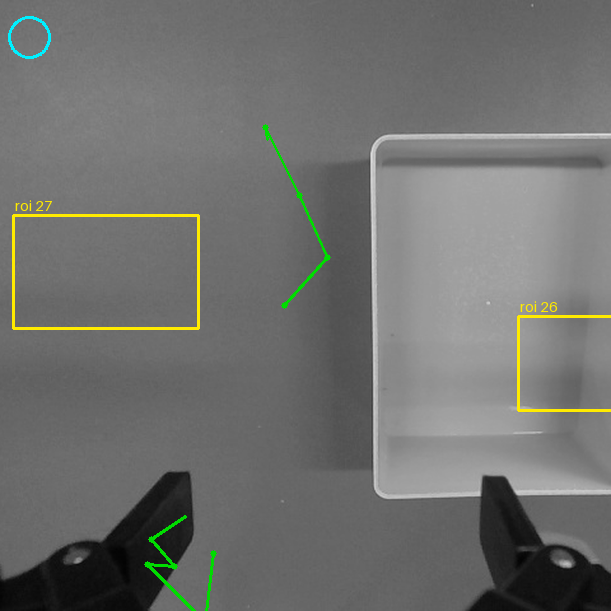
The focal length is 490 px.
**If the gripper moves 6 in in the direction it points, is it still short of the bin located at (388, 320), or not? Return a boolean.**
True

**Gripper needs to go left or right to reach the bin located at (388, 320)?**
Right

